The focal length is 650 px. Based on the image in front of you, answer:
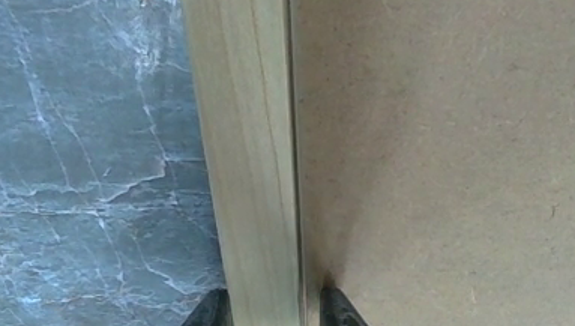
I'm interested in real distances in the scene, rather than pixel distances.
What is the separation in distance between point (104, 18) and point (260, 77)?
30 millimetres

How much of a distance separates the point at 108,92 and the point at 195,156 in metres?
0.02

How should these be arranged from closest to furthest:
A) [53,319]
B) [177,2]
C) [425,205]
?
[177,2], [425,205], [53,319]

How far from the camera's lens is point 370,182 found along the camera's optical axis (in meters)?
0.14

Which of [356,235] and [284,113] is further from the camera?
[356,235]

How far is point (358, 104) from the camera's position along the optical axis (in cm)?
12.4

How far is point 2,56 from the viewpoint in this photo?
0.12m

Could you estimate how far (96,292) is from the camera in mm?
160

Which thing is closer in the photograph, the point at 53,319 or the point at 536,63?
the point at 536,63

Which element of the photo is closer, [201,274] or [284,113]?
[284,113]

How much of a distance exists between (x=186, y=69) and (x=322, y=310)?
54mm

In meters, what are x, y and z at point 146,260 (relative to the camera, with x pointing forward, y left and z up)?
(0.153, 0.034, -0.023)

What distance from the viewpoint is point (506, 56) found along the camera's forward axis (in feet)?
0.38

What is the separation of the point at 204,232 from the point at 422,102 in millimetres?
57

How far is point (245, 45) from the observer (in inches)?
4.34

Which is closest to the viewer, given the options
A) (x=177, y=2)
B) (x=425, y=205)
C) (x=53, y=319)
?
(x=177, y=2)

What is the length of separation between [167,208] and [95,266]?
0.091ft

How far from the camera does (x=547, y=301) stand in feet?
0.51

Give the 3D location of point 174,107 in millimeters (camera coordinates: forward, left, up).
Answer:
(126, 22, 10)

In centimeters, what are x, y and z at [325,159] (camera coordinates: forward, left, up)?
(13.2, -0.8, 0.0)

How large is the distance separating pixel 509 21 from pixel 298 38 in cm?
3.6

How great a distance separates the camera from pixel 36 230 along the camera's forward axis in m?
0.15

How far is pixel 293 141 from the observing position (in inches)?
4.88
